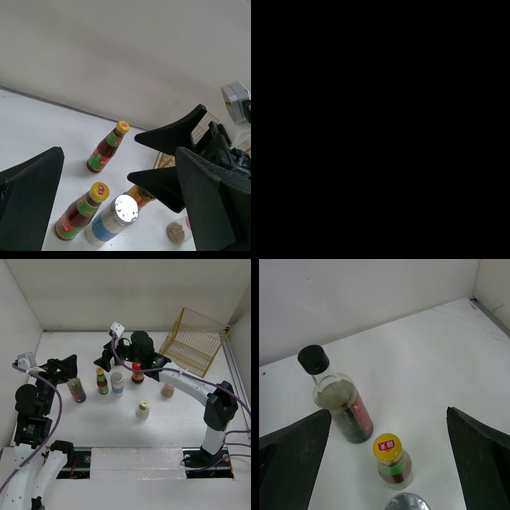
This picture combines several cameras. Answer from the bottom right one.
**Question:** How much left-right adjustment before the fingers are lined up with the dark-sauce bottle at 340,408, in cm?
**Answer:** 7.4 centimetres left.

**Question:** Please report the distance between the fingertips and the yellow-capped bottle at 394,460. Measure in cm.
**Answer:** Approx. 10.0 centimetres.

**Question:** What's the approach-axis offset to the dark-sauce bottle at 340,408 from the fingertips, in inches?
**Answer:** Approx. 3.4 inches.

